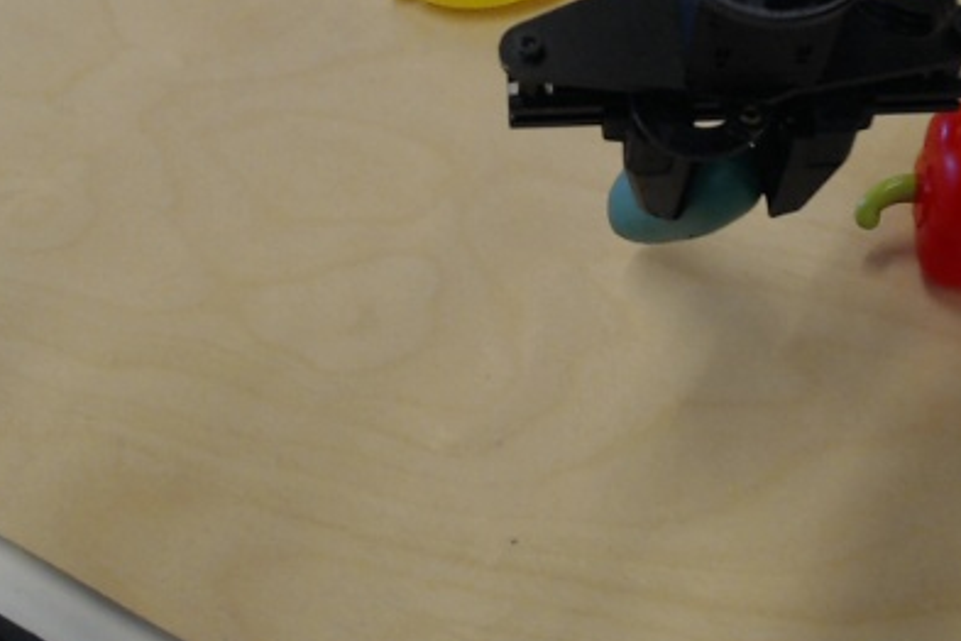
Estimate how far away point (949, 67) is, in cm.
32.2
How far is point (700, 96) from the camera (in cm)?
30.6
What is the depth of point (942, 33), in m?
0.312
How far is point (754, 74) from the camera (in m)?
0.299
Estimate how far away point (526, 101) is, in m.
0.321
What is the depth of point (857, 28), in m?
0.312
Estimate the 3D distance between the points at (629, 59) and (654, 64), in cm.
0.5
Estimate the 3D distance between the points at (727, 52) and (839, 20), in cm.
2.3
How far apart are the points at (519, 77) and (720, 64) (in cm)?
4.2
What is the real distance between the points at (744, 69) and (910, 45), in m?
0.039
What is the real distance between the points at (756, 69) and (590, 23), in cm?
3.7
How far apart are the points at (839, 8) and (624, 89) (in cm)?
5.9
